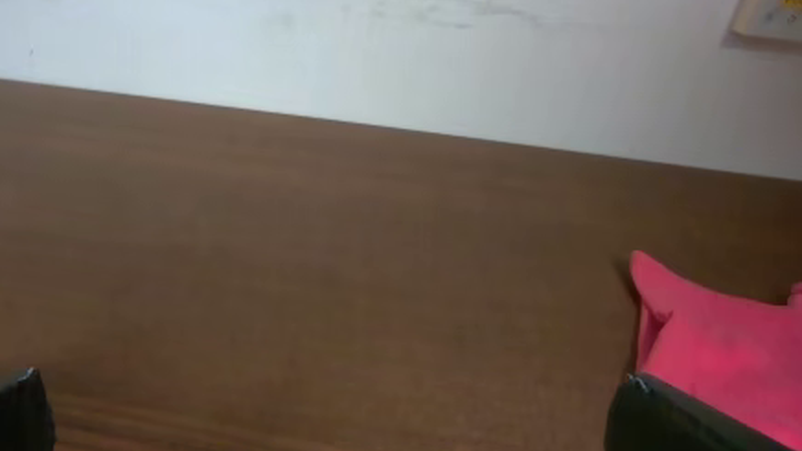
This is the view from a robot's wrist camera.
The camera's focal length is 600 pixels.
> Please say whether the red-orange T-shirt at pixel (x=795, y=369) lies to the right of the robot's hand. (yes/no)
Yes
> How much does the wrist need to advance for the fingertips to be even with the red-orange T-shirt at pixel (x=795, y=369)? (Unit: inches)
~8.1 inches
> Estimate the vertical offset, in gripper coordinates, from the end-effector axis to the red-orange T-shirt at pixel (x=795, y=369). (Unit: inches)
Down by 7.0 inches
